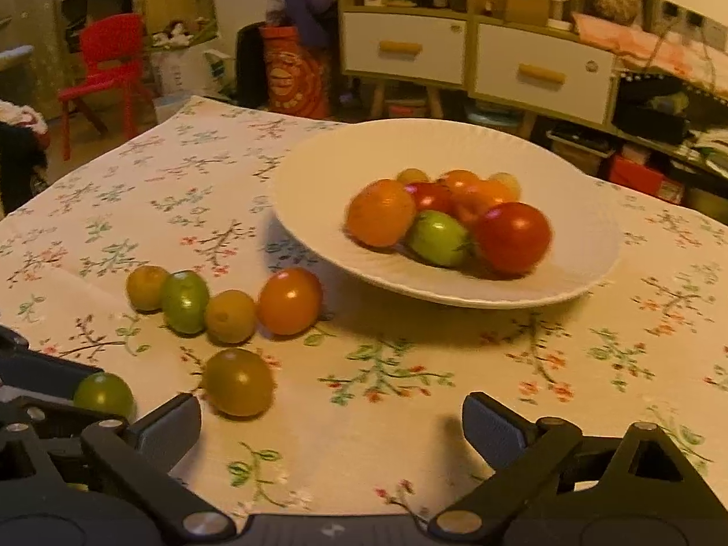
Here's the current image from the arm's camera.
After rotating the picture half a turn, is the small yellow-green round fruit located at 230,312 on the right or left of the green fruit located at 438,240? right
Sweeping your gaze from the left side of the picture, which of the green fruit located at 438,240 or the small yellow-green round fruit located at 230,312 would you notice later? the green fruit
